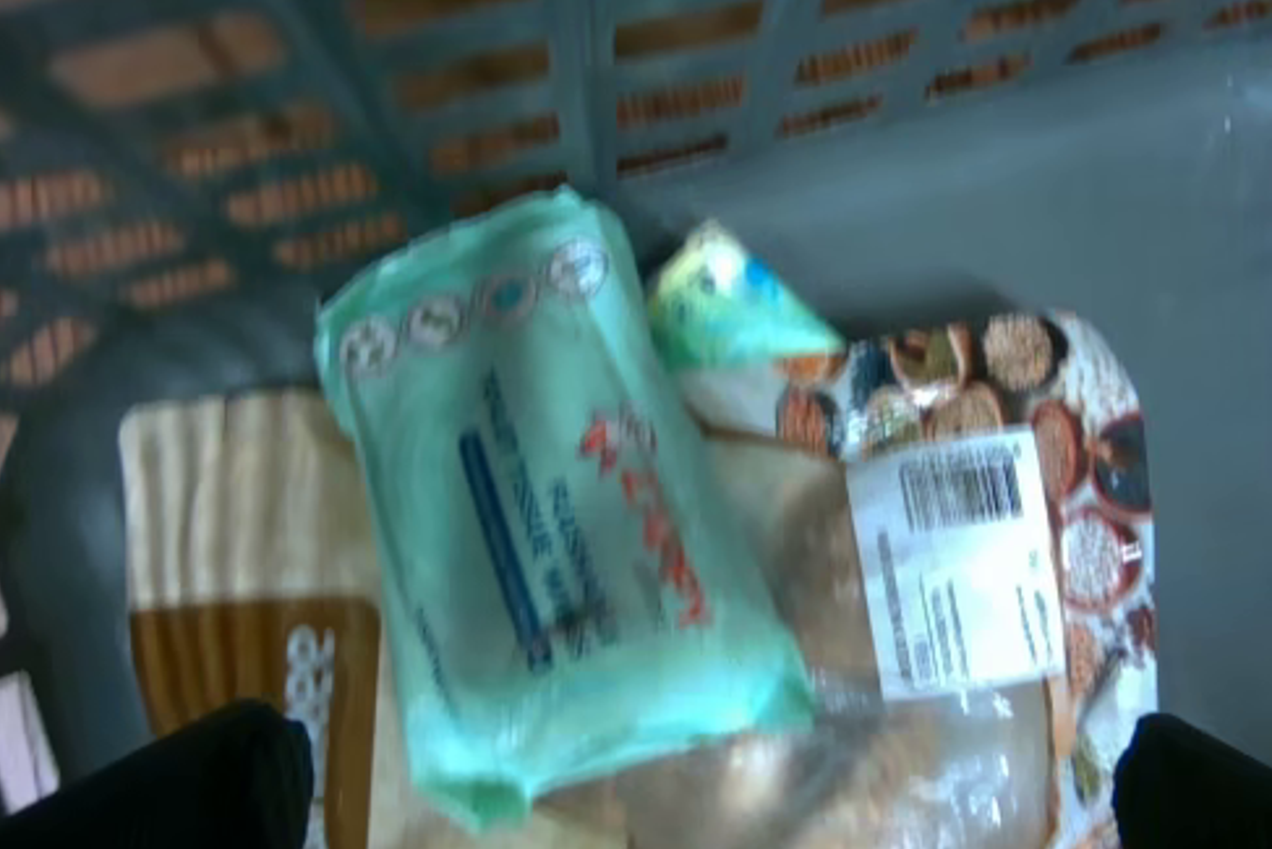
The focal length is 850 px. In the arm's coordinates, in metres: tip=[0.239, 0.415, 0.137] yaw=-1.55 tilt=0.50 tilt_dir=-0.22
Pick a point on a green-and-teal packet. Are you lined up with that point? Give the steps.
Green-and-teal packet: at (591, 643)
Spot straight below the gripper: (659, 657)
Offset right in the picture ≈ -0.012 m
Offset up in the picture ≈ 0.001 m
Picture right, in the arm's axes = (cos(yaw), sin(yaw)) = (cos(-1.55), sin(-1.55)) = (0.021, -1.000)
Picture up, in the arm's axes = (-sin(yaw), cos(yaw)) = (1.000, 0.021)
Move = offset right × picture right + offset up × picture up = -0.012 × (0.021, -1.000) + 0.001 × (1.000, 0.021) = (0.001, 0.012) m
New position = tip + move = (0.239, 0.415) + (0.001, 0.012) = (0.240, 0.427) m
Length of the move = √(0.001² + 0.012²) = 0.012 m
Lined up (within 0.02 m)? 0.012 < 0.02, so yes
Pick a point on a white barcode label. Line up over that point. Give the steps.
White barcode label: at (946, 500)
Spot straight below the gripper: (659, 657)
Offset right in the picture ≈ 0.059 m
Offset up in the picture ≈ 0.027 m
Picture right, in the arm's axes = (cos(yaw), sin(yaw)) = (cos(-1.55), sin(-1.55)) = (0.021, -1.000)
Picture up, in the arm's axes = (-sin(yaw), cos(yaw)) = (1.000, 0.021)
Move = offset right × picture right + offset up × picture up = 0.059 × (0.021, -1.000) + 0.027 × (1.000, 0.021) = (0.028, -0.058) m
New position = tip + move = (0.239, 0.415) + (0.028, -0.058) = (0.267, 0.357) m
Length of the move = √(0.028² + (-0.058)²) = 0.064 m
Lined up before the move (within 0.02 m)? 0.064 ≥ 0.02, so no
